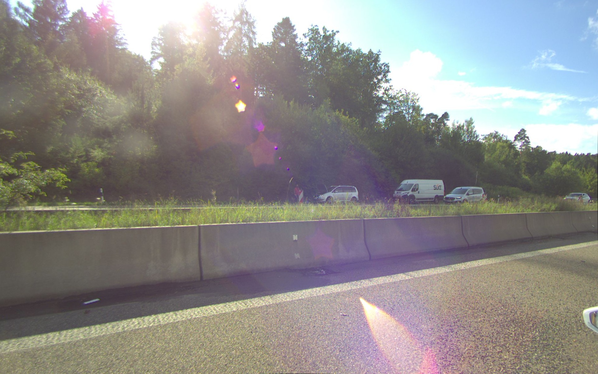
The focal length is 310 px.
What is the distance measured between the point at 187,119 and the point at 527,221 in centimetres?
2522

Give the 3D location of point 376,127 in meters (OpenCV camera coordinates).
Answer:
(16.81, -13.20, 68.39)

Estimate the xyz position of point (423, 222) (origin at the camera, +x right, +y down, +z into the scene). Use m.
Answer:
(3.06, 0.80, 7.71)

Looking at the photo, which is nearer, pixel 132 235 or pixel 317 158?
pixel 132 235

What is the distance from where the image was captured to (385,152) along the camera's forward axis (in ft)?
124

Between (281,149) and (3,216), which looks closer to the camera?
(3,216)

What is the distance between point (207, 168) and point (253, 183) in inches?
166

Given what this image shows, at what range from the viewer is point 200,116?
89.3 ft

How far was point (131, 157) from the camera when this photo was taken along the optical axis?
23.7 metres

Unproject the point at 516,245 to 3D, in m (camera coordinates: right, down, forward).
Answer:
(5.75, 1.43, 8.19)

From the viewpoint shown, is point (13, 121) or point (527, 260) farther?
point (13, 121)

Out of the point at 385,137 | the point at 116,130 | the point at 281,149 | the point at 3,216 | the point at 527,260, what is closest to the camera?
the point at 3,216

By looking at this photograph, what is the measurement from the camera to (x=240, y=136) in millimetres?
30582

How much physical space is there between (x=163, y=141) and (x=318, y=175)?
48.7 ft

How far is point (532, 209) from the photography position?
35.0 feet

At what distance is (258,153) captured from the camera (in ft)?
87.1

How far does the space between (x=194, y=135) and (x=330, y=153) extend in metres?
13.0

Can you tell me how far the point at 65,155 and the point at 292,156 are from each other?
1932 centimetres

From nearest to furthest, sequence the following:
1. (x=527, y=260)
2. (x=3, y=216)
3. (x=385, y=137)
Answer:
(x=3, y=216), (x=527, y=260), (x=385, y=137)

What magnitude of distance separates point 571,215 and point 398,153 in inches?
1004

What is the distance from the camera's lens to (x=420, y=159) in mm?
39807

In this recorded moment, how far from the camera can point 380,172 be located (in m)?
35.5

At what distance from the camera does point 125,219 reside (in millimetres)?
4735
